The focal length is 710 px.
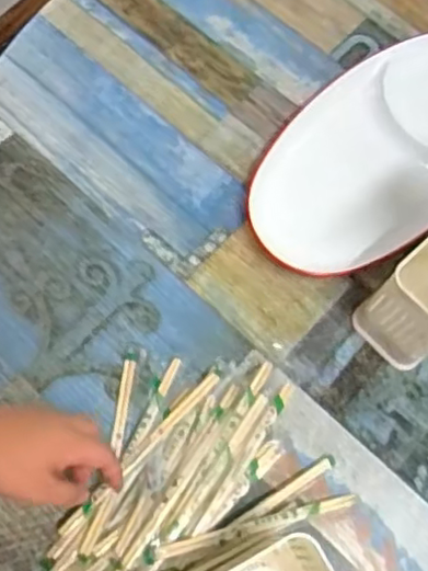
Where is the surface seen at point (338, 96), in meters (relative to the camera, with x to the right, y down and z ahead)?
(0.129, -0.197, 0.760)

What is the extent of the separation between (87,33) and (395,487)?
0.57 m

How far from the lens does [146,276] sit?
0.70m

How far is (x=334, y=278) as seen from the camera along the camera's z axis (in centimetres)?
70.7

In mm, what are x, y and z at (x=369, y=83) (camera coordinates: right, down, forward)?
(163, -213, 772)

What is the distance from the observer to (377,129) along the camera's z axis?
763 millimetres

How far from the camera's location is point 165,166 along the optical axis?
0.74 m

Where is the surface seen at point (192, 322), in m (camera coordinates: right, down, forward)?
(-0.022, 0.036, 0.683)

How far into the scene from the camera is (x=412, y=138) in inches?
30.18

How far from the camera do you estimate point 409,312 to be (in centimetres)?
61.3

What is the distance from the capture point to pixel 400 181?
75.0 centimetres

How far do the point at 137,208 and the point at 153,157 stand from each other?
61 mm

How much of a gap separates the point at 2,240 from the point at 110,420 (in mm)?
217

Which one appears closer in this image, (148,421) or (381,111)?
(148,421)

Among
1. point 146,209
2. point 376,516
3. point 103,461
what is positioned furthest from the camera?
point 146,209

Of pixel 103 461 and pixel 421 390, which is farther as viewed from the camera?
pixel 421 390

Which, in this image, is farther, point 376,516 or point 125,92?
point 125,92

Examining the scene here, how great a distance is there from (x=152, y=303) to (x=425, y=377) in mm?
267

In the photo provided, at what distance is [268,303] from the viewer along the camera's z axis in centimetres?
69.8

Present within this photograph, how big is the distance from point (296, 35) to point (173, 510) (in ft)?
1.73

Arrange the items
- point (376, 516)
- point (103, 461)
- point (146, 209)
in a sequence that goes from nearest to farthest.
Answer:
point (103, 461) → point (376, 516) → point (146, 209)

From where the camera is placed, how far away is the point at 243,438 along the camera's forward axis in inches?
24.25

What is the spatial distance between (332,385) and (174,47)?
1.332ft
